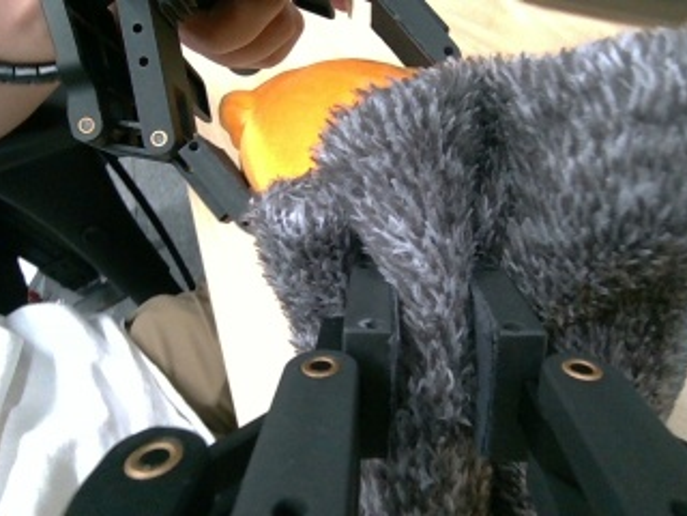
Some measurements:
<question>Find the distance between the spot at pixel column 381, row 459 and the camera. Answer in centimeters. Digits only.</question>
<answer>7.3</answer>
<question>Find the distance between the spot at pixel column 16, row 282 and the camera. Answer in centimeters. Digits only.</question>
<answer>128.3</answer>
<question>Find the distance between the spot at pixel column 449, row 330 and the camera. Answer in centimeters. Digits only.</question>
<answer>7.7</answer>
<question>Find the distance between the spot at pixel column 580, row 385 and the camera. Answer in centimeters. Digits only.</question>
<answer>5.9</answer>
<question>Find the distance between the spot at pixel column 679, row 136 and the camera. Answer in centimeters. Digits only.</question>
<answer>6.3</answer>
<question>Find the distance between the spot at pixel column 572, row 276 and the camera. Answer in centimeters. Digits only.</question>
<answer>7.7</answer>
